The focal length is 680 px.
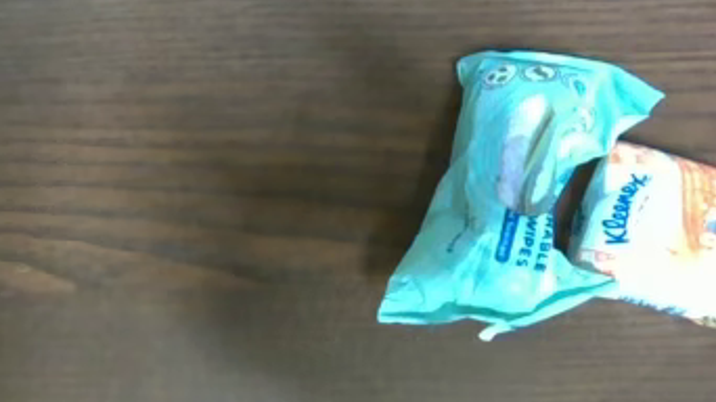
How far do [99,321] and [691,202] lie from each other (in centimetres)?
22.5

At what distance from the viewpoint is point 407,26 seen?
0.309 meters

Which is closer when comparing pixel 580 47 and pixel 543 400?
pixel 543 400

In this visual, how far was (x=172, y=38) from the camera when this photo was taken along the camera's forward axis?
30.4 centimetres

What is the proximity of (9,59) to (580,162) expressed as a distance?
248mm

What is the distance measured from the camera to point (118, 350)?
0.260 m

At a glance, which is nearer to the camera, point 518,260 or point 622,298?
point 518,260

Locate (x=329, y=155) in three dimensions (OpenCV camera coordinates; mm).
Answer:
(-13, -19, 289)

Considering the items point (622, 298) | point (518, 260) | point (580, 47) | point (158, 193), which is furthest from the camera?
point (580, 47)

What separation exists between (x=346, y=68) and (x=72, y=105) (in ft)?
0.402

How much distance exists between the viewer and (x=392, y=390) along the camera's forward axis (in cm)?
25.9

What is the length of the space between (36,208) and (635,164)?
0.237m

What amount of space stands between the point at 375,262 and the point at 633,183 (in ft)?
0.318

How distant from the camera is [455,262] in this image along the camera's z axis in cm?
23.3

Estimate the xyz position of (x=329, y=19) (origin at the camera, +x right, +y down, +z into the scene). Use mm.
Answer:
(-14, -80, 309)

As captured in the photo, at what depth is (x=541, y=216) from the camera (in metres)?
0.239

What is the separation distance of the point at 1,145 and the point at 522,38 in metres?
0.232

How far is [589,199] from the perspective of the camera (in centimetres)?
25.5

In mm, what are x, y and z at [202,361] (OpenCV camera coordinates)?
(-62, 63, 259)

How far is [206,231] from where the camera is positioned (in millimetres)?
277

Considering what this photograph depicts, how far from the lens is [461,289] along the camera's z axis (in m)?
0.233

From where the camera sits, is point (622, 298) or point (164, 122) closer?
point (622, 298)

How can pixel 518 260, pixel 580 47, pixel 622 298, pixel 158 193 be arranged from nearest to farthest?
1. pixel 518 260
2. pixel 622 298
3. pixel 158 193
4. pixel 580 47
